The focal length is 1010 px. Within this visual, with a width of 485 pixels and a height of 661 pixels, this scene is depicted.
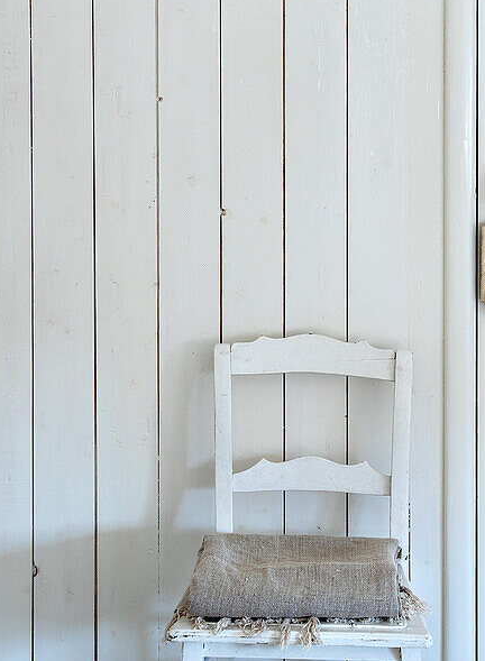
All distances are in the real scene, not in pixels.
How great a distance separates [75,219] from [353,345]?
0.60 m

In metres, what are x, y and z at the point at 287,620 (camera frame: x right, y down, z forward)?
(0.07, 0.46, 1.57)

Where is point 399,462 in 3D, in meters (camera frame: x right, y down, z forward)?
(0.29, 0.24, 1.84)

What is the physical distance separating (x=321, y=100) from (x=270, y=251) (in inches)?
12.1

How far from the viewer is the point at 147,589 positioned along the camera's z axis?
2.02 metres

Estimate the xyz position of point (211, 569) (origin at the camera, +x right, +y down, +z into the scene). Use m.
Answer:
(-0.05, 0.39, 1.63)

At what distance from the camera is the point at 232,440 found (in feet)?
6.51

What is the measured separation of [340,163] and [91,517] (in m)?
0.86

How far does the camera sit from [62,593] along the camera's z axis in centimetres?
204

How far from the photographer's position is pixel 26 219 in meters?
2.03

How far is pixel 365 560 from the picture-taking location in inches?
65.7

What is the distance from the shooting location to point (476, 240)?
6.43ft

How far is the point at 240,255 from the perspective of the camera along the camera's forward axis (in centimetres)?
199

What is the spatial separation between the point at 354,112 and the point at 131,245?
50cm

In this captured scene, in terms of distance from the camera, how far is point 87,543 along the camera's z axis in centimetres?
203

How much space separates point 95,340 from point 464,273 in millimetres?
733

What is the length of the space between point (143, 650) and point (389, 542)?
0.58 meters

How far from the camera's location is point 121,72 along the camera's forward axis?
201cm
